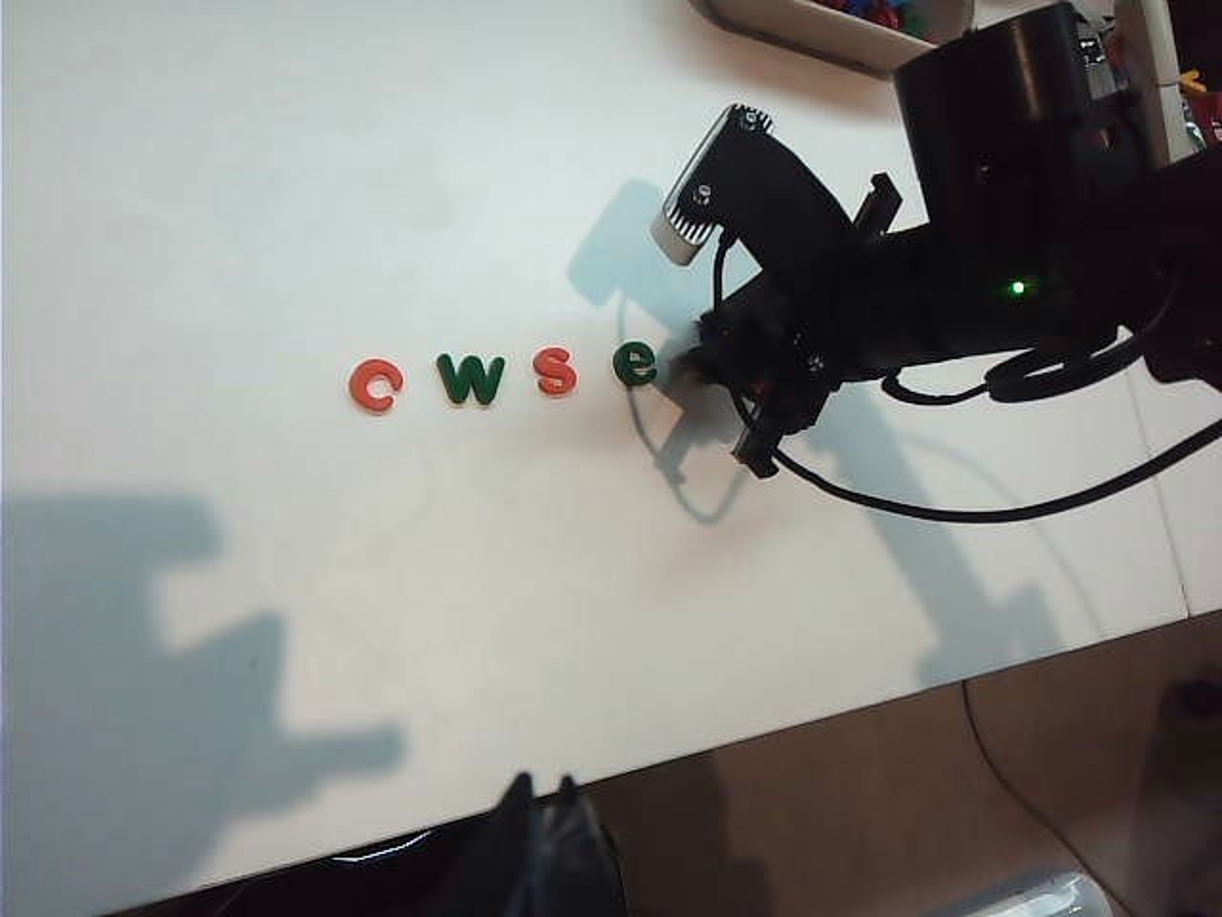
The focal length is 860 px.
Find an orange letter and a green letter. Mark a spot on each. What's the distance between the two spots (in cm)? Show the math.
Orange letter: pixel (558, 377), depth ≈ 44.1 cm
Green letter: pixel (468, 377), depth ≈ 42.0 cm
Difference across the image ≈ 4.2 cm
Depth difference = 44.1 - 42.0 = 2.1 cm
Total distance = √(difference across the image² + depth difference²) = √(4.2² + 2.1²) = 4.7 cm
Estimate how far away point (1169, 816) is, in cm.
155.5
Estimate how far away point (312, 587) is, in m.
0.380
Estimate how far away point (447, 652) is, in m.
0.396
